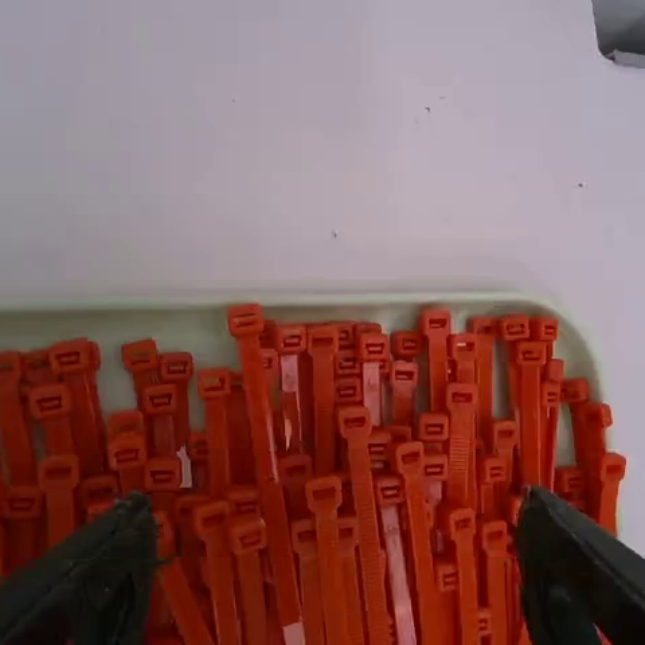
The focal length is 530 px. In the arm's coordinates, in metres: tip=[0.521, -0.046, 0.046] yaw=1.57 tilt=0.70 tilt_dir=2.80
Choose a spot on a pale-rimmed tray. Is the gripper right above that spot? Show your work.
Pale-rimmed tray: pixel (96, 316)
Going straight down, the gripper lands at: (286, 490)
Offset right in the image ≈ -0.053 m
Offset up in the image ≈ 0.046 m
Image right, in the arm's axes = (cos(yaw), sin(yaw)) = (cos(1.57), sin(1.57)) = (0.001, 1.000)
Image up, in the arm's axes = (-sin(yaw), cos(yaw)) = (-1.000, 0.001)
Move = offset right * image right + offset up * image up = -0.053 * (0.001, 1.000) + 0.046 * (-1.000, 0.001) = (-0.046, -0.053) m
Target = tip + move = (0.521, -0.046) + (-0.046, -0.053) = (0.475, -0.099) m
Distance to move = sqrt((-0.046)^2 + (-0.053)^2) = 0.070 m
Lined up (within 0.02 m)? 0.070 >= 0.02, so no
